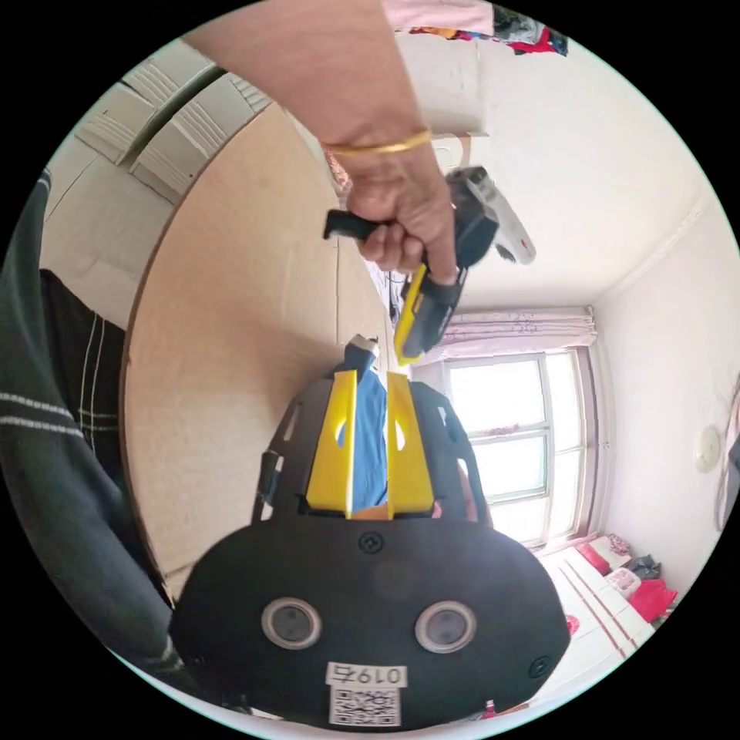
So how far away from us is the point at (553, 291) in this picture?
3.867m
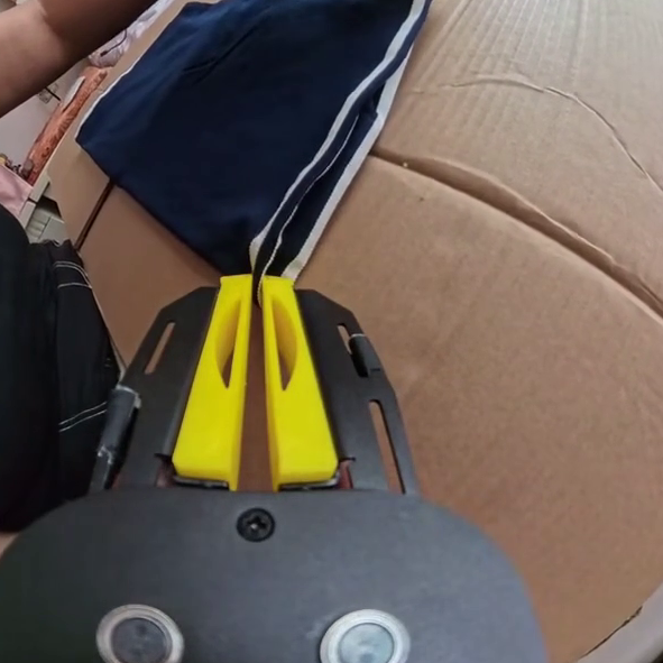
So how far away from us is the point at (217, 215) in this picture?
0.371m
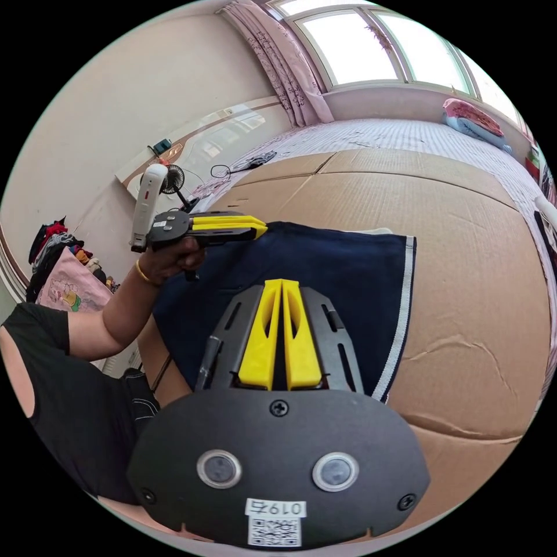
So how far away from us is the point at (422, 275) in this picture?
0.308m
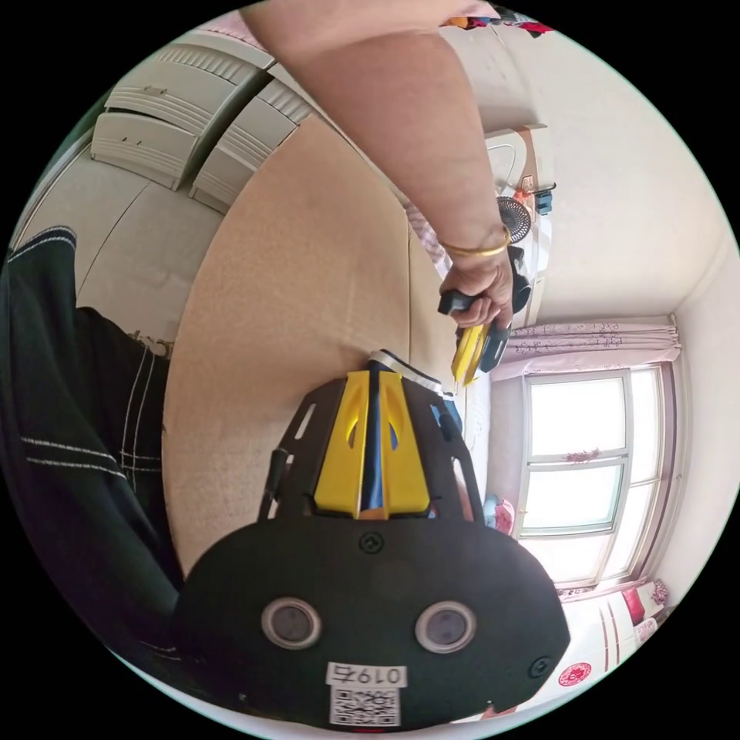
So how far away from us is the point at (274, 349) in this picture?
0.290m
